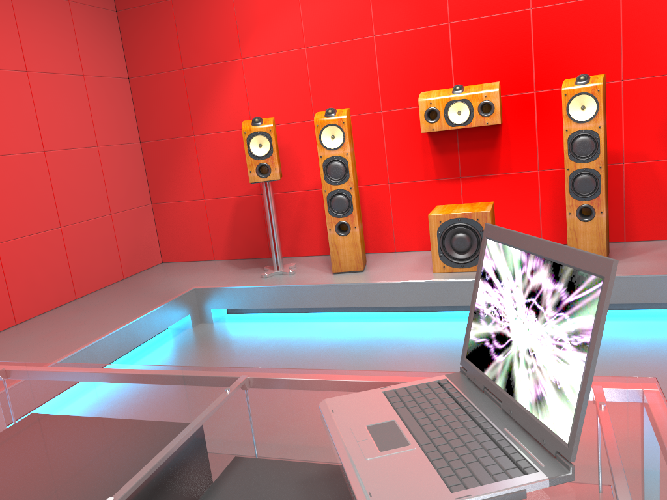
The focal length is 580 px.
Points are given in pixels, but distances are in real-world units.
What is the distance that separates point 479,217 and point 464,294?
0.46 meters

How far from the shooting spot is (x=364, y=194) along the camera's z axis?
4159mm

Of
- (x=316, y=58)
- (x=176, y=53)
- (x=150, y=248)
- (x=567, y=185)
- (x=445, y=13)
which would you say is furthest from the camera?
(x=150, y=248)

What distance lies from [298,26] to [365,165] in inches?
42.0

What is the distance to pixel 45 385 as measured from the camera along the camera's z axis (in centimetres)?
128

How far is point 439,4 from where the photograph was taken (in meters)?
3.71

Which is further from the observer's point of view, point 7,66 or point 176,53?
point 176,53

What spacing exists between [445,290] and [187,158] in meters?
2.37

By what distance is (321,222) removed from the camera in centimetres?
431

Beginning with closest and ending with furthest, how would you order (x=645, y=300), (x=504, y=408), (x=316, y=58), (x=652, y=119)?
(x=504, y=408), (x=645, y=300), (x=652, y=119), (x=316, y=58)

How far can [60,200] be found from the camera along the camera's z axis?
3.84 m

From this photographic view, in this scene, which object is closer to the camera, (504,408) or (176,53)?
(504,408)

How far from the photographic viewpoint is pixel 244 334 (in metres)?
3.57

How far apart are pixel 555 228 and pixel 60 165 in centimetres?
331

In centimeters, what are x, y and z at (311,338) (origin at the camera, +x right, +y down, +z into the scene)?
(-13, 51, 337)

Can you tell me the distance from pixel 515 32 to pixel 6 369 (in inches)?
132

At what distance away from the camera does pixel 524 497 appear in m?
0.72

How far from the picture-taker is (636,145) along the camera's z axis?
3.55 metres

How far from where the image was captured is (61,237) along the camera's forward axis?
12.6 ft

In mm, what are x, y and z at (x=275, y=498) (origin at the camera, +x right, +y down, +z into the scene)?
(-79, 336, 780)

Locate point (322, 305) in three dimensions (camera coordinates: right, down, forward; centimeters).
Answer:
(-7, 34, 359)

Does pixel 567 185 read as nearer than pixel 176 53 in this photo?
Yes

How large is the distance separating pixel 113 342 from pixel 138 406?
2.15 m
